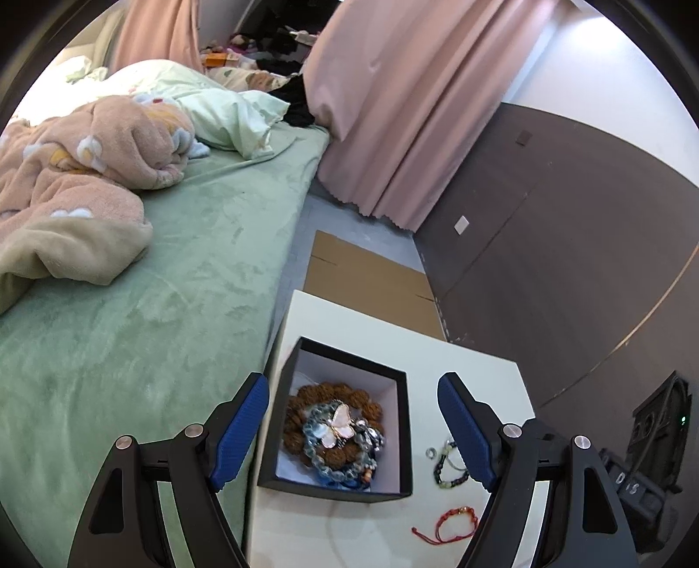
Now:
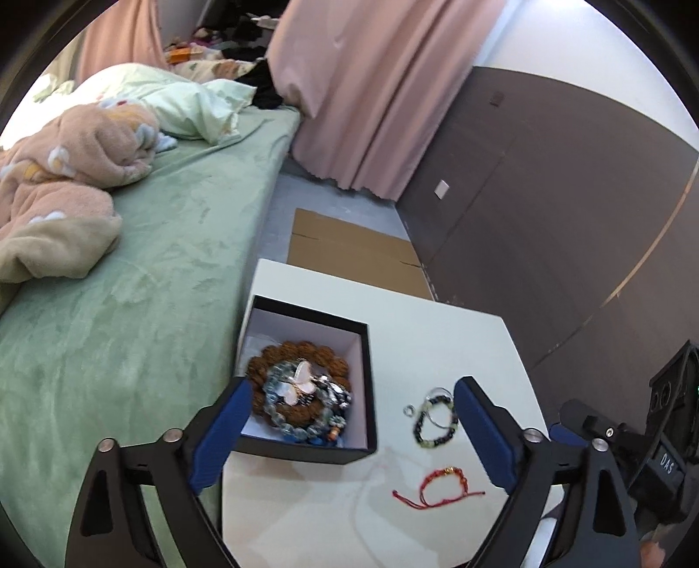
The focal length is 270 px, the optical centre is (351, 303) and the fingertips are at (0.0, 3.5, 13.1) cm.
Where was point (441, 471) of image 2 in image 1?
[456, 510]
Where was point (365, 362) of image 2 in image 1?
[402, 410]
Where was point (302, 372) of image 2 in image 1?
[340, 415]
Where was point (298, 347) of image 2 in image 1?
[334, 388]
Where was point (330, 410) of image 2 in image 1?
[367, 454]
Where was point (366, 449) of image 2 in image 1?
[399, 493]
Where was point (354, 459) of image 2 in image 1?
[382, 500]
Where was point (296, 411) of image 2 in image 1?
[334, 454]
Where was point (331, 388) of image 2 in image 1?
[368, 432]
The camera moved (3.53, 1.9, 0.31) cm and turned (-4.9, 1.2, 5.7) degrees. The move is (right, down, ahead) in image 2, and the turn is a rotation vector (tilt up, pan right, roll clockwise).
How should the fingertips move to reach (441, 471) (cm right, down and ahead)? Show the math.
Same point in image 1: (456, 510)
Lens distortion: too large to triangulate
Depth: about 22.2 cm
Right of the camera: about 9.0 cm
Down from the camera: about 16.9 cm
Offset = (right, down, depth) - fingertips = (9.0, 16.9, 22.2) - (0.0, 3.5, 13.1) = (9.0, 13.4, 9.1) cm
Between the fingers? no
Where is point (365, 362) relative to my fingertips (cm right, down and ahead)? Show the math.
Same point in image 1: (402, 410)
Lens distortion: too large to triangulate
Depth: about 21.7 cm
Right of the camera: about 1.1 cm
Down from the camera: about 4.9 cm
Offset = (right, down, depth) - fingertips = (1.1, 4.9, 21.7) - (0.0, 3.5, 13.1) = (1.1, 1.4, 8.6) cm
Between the fingers? no
